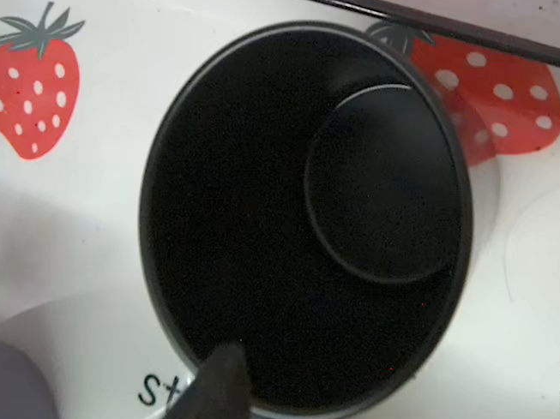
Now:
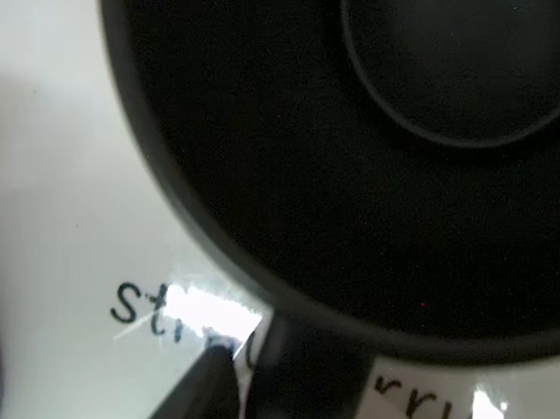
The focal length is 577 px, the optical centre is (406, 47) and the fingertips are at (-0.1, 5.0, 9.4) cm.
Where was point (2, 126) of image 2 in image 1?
[72, 250]
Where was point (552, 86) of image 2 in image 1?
[440, 243]
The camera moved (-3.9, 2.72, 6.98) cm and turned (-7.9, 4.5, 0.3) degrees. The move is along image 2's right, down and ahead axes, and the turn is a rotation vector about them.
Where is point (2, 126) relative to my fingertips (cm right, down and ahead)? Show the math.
Same point in image 1: (72, 250)
Lens distortion: small, but non-square pixels can throw off triangulation
Depth: about 17.3 cm
Right of the camera: about -12.1 cm
Down from the camera: about 2.2 cm
Offset = (right, down, depth) - fingertips = (-12.1, 2.2, 17.3) - (-0.1, 5.0, 9.4) = (-12.0, -2.8, 7.9) cm
Between the fingers? no
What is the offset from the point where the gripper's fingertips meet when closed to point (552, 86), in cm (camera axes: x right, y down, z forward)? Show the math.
Same point in image 1: (440, 243)
Lens distortion: small
With the camera's turn undone = (440, 243) rotated by (7.9, -4.5, -0.3) degrees = (395, 157)
Shift in x = 395 - 552 = -157 px
Pixels from centre = 395 - 406 = -11 px
Depth = (focal length * move right - pixels from centre * move ahead) / shift = (577 * (-3.9) - (-11) * 6.98) / (-157) = (-2250.3 - (-76.78)) / (-157) = -2173.52 / (-157) = 13.8 cm
Right of the camera = (x - centre x) * depth / focal length = (552 - 406) * 13.8 / 577 = 3.5 cm
Down from the camera = (y - centre y) * depth / focal length = (86 - 47) * 13.8 / 577 = 0.9 cm
Offset = (right, down, depth) - fingertips = (3.5, 0.9, 13.8) - (-0.1, 5.0, 9.4) = (3.6, -4.1, 4.4) cm
Between the fingers? no
